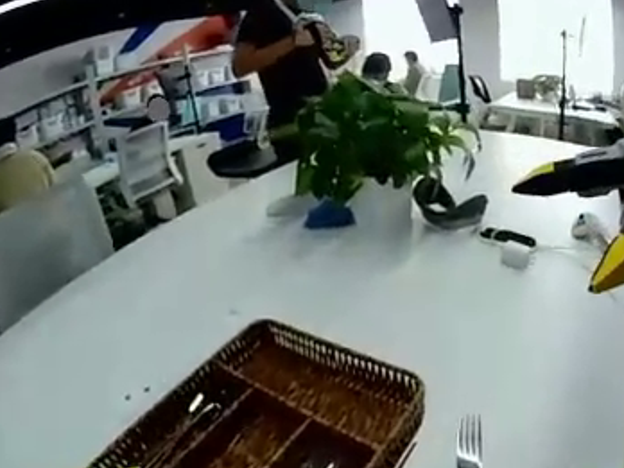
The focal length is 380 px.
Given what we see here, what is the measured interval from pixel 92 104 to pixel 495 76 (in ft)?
16.99

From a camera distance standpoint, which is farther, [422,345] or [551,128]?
[551,128]

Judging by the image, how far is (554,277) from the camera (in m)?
0.56

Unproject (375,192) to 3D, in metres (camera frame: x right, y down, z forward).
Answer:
(0.131, -0.088, 0.785)

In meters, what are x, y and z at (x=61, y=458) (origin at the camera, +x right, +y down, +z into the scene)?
(-0.361, 0.280, 0.369)

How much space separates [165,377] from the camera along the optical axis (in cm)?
49.7

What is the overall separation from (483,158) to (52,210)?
1465 mm

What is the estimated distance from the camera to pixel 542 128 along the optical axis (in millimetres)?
2654

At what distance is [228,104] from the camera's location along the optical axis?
5.13m

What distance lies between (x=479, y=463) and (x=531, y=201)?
0.77m

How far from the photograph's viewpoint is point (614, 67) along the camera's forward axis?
321.9cm

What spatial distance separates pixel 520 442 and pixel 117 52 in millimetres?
5316

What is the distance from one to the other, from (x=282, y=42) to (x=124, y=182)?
1.80 metres

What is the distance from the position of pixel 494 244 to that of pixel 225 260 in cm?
55.9

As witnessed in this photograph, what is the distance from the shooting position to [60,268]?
991 mm

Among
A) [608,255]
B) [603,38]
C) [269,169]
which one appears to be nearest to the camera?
[608,255]

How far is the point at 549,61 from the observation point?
384.6 centimetres

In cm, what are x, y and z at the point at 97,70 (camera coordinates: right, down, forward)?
(-271.3, -212.9, 389.1)

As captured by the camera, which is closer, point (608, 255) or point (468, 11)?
point (608, 255)

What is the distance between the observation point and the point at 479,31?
434.8 cm

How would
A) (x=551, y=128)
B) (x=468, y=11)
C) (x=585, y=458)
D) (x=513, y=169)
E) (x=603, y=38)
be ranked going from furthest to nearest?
(x=468, y=11) > (x=603, y=38) > (x=551, y=128) > (x=513, y=169) > (x=585, y=458)

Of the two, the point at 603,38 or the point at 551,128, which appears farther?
the point at 603,38

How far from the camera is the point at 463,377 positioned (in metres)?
0.41
